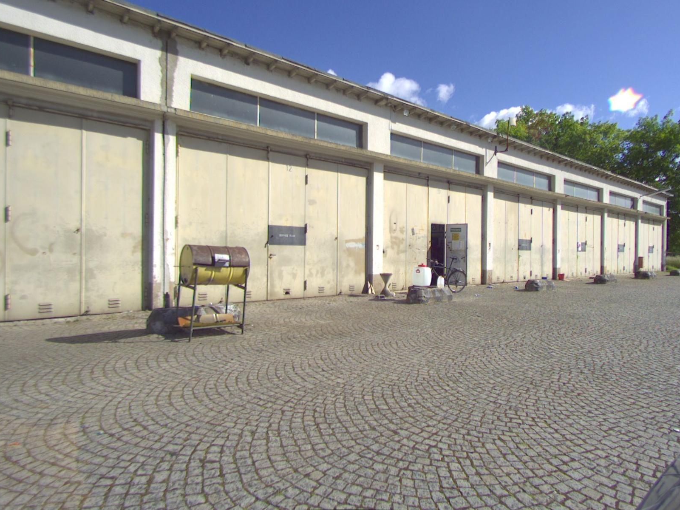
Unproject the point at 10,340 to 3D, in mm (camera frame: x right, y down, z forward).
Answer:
(-4677, 1162, 6123)

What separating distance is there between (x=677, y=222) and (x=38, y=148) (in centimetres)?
4148

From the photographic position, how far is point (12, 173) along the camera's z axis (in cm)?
725

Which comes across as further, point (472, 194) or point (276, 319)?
point (472, 194)

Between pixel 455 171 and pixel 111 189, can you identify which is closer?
pixel 111 189

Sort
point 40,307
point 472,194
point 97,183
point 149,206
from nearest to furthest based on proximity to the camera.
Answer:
point 40,307, point 97,183, point 149,206, point 472,194

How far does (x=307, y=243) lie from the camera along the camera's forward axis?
1103cm

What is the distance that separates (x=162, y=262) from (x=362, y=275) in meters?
5.55

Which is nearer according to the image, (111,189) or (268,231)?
(111,189)

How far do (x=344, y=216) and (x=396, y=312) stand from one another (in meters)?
3.77

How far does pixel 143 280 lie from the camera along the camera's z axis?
28.2 feet

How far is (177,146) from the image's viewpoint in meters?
8.90

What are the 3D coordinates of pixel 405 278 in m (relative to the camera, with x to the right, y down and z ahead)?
(2.07, 0.71, 13.31)

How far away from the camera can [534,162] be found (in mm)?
18112

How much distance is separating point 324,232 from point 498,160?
887cm

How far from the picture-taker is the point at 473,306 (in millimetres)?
9929

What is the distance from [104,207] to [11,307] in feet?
7.25

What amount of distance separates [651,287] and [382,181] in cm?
1170

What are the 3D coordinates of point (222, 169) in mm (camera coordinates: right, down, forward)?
(-2636, -1845, 9531)

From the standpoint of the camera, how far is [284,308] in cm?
936

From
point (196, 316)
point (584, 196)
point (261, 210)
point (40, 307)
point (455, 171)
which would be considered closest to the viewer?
point (196, 316)

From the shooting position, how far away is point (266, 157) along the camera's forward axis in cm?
1021

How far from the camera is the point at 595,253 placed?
2274cm
